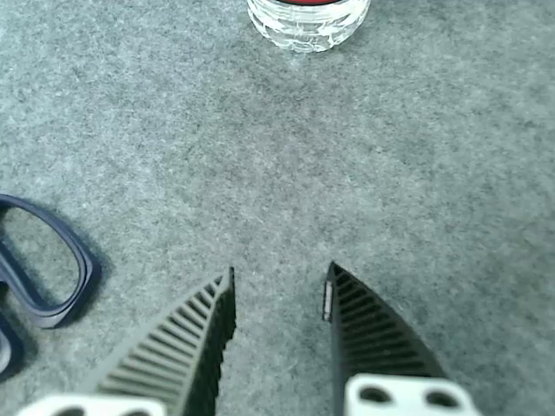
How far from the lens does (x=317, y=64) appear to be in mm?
186

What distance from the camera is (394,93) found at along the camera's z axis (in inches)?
7.11

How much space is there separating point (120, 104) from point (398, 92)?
0.128 metres

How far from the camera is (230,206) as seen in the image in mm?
172

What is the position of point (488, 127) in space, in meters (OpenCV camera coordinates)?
(0.091, -0.035, 0.174)

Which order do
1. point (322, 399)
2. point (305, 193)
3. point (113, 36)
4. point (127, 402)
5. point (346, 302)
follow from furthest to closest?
point (113, 36) → point (305, 193) → point (322, 399) → point (346, 302) → point (127, 402)

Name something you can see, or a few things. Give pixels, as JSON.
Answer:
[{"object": "glass jar", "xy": [307, 17]}]

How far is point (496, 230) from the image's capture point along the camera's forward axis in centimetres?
16.3

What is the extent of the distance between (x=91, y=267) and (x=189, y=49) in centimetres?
11.0

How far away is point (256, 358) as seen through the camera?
0.511 feet

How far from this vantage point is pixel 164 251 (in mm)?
168

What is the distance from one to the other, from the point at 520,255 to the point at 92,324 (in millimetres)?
175

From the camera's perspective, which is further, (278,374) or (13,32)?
(13,32)

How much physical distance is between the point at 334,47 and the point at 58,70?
13.4 centimetres

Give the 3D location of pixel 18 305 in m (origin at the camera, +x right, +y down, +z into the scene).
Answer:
(-0.108, 0.041, 0.166)

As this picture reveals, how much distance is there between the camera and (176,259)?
0.549 feet

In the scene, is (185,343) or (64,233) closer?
(185,343)

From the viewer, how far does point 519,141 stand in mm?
172
